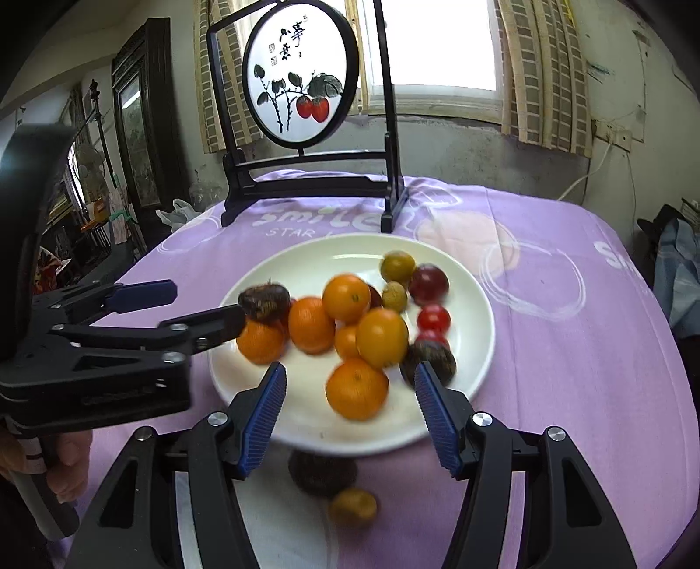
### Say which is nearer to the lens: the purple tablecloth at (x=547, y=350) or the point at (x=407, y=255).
the purple tablecloth at (x=547, y=350)

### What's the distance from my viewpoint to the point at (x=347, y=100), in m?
0.307 metres

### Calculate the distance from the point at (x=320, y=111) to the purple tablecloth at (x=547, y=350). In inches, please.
17.4 inches

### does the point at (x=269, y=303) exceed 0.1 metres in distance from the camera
yes

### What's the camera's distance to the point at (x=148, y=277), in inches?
14.8 inches

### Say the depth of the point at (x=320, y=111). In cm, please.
35.0 centimetres

